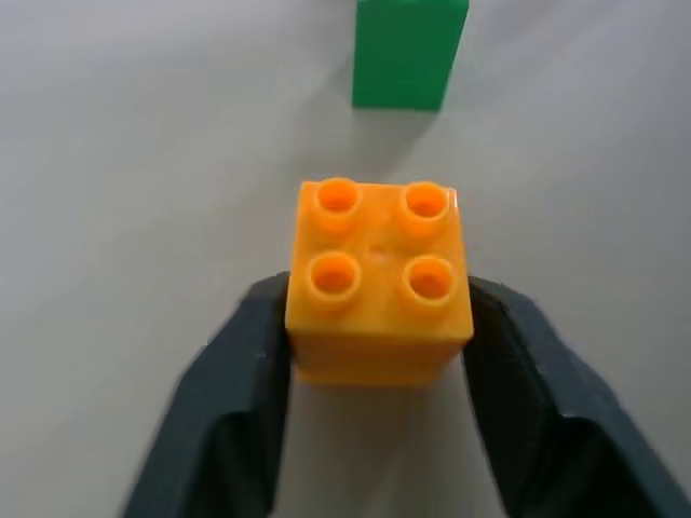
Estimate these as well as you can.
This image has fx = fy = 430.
Question: To pick up the orange cube at pixel (378, 285), how wide is it across?
Answer: 33 mm

Question: What is the distance between the camera and the orange cube at pixel (378, 285)?
Answer: 78 mm

